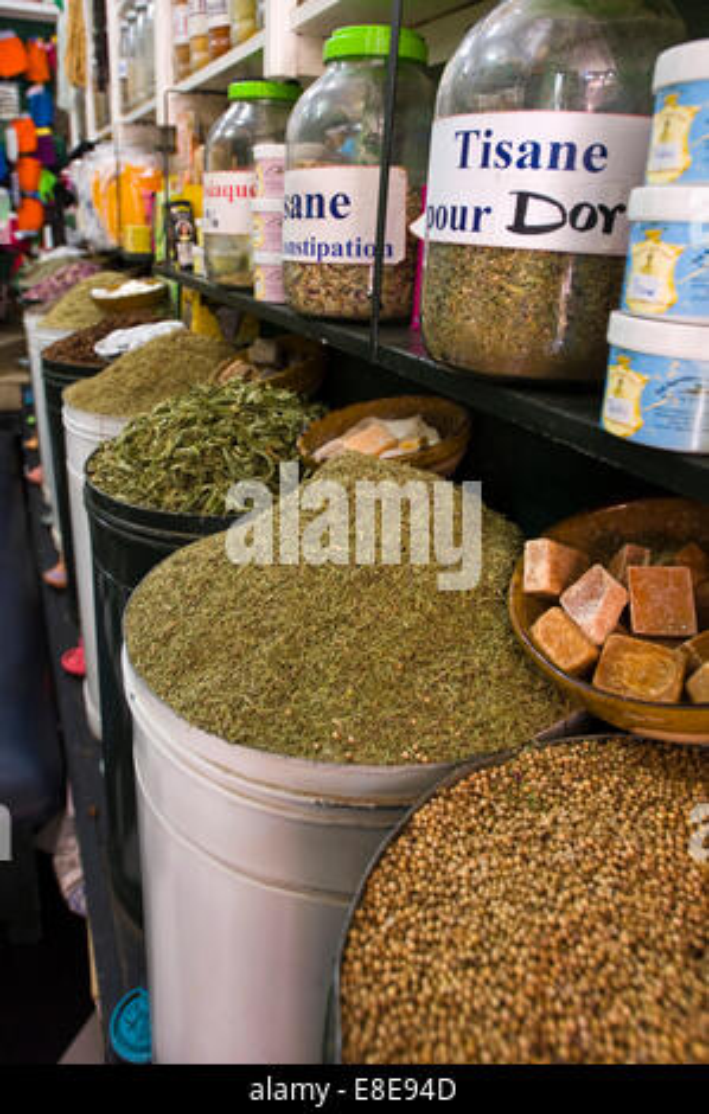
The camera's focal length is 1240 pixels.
How far back from the white plastic bucket @ (247, 882) is the black plastic bucket @ (112, 588) along the optical axis? Tell me briefly.
36.2 centimeters behind.
What depth would a depth sensor at the camera report for the surface at (183, 212)? Tell me briefly.
It's 199.4 centimeters away.
Camera-to-pile of dried green herbs @ (345, 648) range? Tell me briefly.
Its depth is about 102.1 centimeters.
whats closer to the camera the wooden bowl @ (399, 408) or the glass jar @ (354, 176)
Tell me briefly.
The glass jar is the nearer one.
Which is the more faraway one, the surface at (636, 65) or the white plastic container @ (77, 458)? Tell me briefly.
The more distant is the white plastic container @ (77, 458).
Quick check: how far is the white plastic container @ (77, 458) from the glass jar @ (354, 176)? Tell me briefly.
The distance is about 63.7 centimeters.
Quick one: depth of the surface at (513, 197)? Tell me briefly.
I'd estimate 95.3 centimeters.
